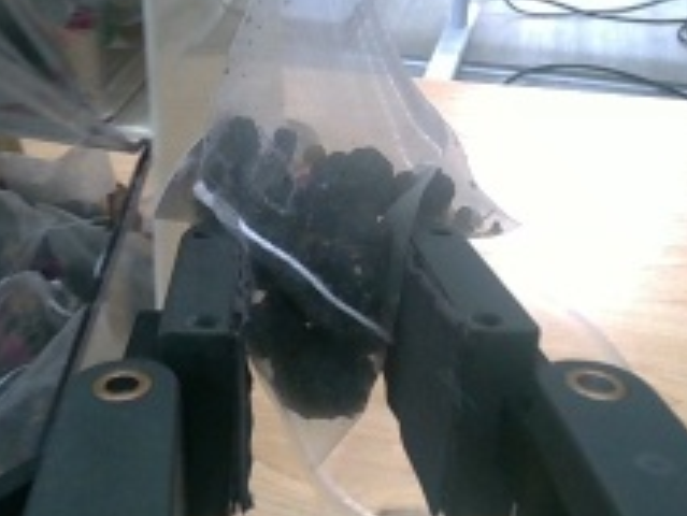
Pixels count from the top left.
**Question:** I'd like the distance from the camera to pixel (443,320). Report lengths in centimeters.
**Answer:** around 8 centimeters

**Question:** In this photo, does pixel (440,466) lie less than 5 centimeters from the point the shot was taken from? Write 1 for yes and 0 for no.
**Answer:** 0

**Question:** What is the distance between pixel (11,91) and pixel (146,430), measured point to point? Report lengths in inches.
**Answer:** around 4 inches

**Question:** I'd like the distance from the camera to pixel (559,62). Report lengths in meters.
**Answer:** around 1.73 meters

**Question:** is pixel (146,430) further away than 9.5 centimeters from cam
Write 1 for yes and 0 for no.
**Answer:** 0

